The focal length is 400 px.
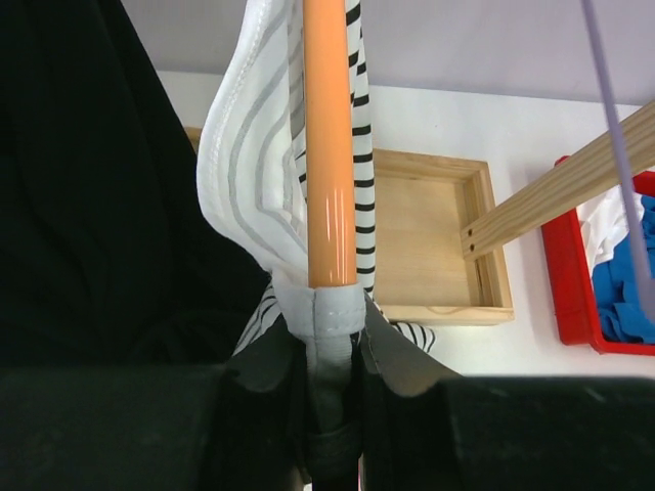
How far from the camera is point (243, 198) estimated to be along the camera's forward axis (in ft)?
0.392

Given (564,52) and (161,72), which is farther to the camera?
(564,52)

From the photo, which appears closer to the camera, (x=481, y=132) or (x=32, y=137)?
(x=32, y=137)

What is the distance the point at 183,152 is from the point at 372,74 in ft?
1.311

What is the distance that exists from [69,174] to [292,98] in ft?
0.802

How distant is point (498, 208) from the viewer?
0.516 m

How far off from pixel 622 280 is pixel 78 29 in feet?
2.432

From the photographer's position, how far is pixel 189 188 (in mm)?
385

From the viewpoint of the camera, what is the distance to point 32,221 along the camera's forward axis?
0.278m

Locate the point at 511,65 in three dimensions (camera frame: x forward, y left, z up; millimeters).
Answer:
(676, -305, 308)

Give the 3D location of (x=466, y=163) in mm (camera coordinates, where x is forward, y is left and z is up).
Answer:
(589, -197, 123)

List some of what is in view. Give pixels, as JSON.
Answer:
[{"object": "hanger", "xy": [330, 153]}]

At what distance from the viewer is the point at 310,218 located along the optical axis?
3.66 inches

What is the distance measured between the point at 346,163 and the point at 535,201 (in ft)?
1.388

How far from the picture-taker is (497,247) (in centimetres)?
53.0

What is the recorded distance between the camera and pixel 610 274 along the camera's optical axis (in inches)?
24.89

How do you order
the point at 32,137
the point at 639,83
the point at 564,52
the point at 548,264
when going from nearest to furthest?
the point at 32,137 → the point at 548,264 → the point at 564,52 → the point at 639,83

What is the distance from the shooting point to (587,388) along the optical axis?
0.032m
